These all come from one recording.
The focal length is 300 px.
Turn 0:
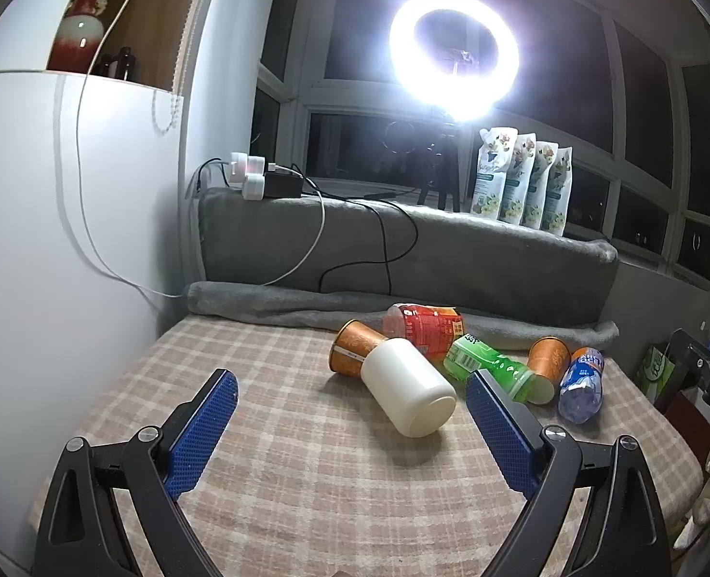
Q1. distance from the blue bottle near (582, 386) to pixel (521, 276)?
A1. 236 millimeters

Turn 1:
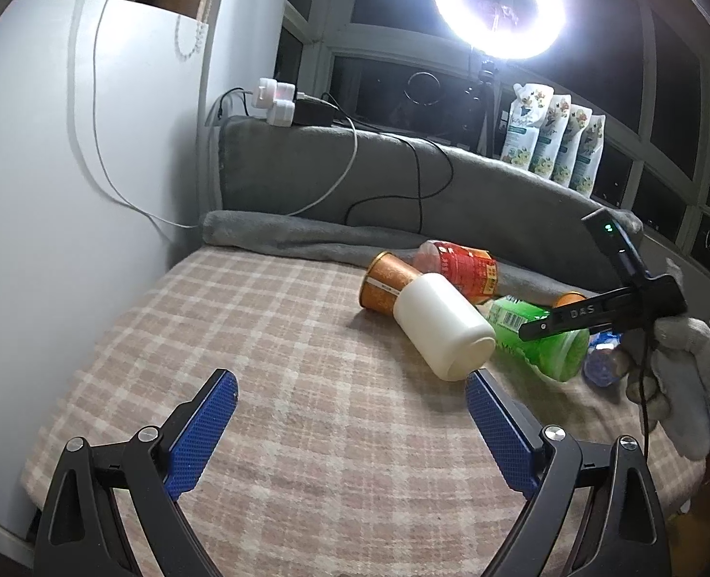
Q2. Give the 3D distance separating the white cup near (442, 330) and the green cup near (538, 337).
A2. 103 millimeters

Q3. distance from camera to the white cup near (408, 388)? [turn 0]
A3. 266 millimeters

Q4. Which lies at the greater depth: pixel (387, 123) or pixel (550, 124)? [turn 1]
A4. pixel (387, 123)

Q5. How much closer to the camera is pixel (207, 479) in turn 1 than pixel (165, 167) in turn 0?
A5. 247 millimeters

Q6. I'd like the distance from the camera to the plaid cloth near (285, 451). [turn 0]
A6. 245 millimeters

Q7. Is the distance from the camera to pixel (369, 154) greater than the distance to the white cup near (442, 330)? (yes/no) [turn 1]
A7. yes

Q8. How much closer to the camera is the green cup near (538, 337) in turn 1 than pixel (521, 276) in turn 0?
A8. 212 millimeters

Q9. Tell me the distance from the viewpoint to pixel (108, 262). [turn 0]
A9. 307 millimeters

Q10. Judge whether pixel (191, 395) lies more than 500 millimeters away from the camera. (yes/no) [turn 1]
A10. no

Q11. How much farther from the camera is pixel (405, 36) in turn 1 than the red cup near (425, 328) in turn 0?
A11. 449 millimeters

